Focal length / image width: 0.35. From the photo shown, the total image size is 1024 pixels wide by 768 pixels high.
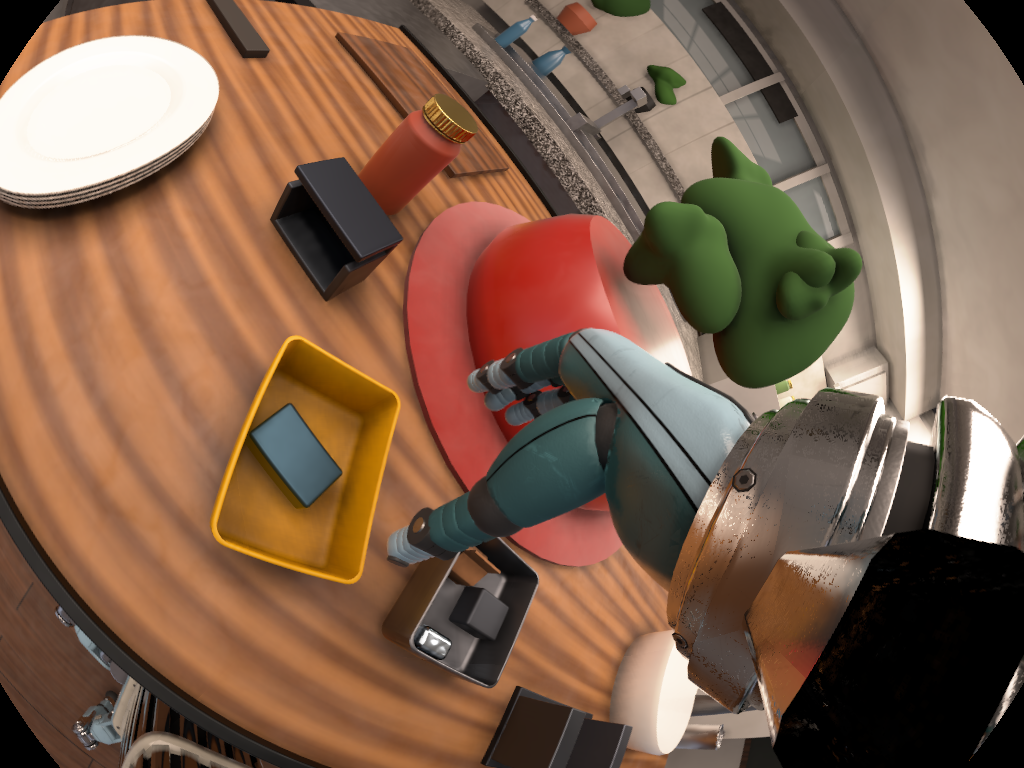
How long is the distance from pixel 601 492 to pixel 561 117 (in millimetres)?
1686

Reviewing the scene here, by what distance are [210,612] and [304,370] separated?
17.9 centimetres

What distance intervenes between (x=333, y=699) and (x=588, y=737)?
324mm

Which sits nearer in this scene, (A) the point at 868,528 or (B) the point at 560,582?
(A) the point at 868,528

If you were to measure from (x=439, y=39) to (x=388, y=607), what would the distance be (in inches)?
62.81

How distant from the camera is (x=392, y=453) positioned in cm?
28.4

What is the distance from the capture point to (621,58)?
4.754ft

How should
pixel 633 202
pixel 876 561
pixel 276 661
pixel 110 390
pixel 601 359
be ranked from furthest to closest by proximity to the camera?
pixel 633 202 → pixel 276 661 → pixel 110 390 → pixel 601 359 → pixel 876 561

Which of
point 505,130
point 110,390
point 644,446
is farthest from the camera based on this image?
point 505,130

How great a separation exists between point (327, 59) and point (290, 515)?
0.638m

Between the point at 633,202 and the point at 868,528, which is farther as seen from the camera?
the point at 633,202

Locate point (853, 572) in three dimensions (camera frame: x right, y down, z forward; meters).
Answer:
(0.017, 0.009, 0.010)

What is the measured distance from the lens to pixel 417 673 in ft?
0.714

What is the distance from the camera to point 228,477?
0.443 feet

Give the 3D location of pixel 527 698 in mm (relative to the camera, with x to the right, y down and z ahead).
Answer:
(15, 314, 259)

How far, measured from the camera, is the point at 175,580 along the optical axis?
0.122m

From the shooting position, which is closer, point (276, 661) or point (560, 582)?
point (276, 661)

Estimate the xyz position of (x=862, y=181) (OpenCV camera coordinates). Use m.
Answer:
(2.038, -1.178, 1.103)

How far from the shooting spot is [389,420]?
0.759 ft

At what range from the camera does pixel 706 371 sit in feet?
5.880

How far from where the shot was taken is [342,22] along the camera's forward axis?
0.396 meters

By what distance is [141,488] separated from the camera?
0.125 meters
